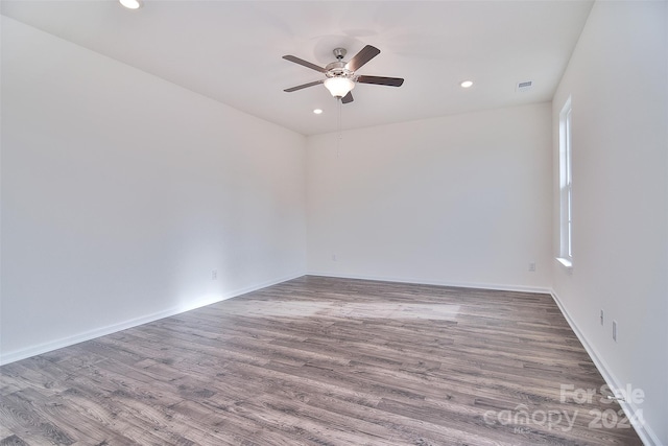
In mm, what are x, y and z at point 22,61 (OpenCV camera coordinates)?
(-2465, -1280, 2543)

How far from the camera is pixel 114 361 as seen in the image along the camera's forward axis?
98.8 inches

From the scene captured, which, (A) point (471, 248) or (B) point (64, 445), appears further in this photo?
(A) point (471, 248)

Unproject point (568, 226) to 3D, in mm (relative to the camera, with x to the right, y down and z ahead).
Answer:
(2767, 37, 3795)

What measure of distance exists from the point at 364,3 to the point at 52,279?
3.32 metres

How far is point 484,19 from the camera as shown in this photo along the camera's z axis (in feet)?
8.07

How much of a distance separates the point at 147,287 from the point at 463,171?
14.6ft

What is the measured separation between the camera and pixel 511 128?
4.57m

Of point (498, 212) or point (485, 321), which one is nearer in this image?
point (485, 321)

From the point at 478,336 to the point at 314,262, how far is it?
362 centimetres

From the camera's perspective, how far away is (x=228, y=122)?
173 inches

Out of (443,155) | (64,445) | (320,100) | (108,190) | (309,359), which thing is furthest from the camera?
(443,155)

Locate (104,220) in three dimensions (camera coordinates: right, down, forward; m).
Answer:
(-2.17, -0.02, 3.05)

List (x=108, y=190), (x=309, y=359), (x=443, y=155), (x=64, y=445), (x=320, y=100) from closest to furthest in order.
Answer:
(x=64, y=445) < (x=309, y=359) < (x=108, y=190) < (x=320, y=100) < (x=443, y=155)

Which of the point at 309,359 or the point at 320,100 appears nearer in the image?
the point at 309,359

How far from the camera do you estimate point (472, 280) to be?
4855mm

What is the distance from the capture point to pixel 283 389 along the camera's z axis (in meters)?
2.09

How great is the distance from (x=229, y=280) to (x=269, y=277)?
874 mm

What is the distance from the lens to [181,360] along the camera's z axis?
2521mm

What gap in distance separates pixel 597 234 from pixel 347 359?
2016 millimetres

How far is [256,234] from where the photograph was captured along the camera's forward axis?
4.93 metres

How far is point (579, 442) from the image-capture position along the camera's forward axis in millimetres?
1559

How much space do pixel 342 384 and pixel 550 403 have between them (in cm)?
123
